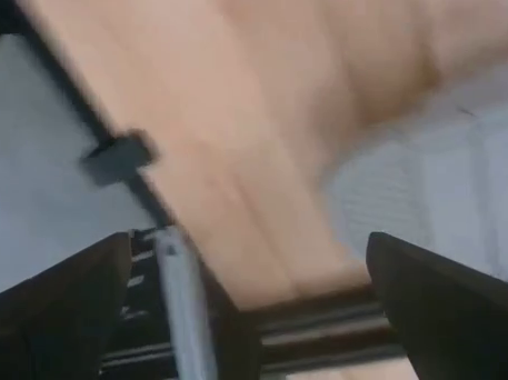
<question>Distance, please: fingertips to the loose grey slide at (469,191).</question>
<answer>10.8 centimeters</answer>
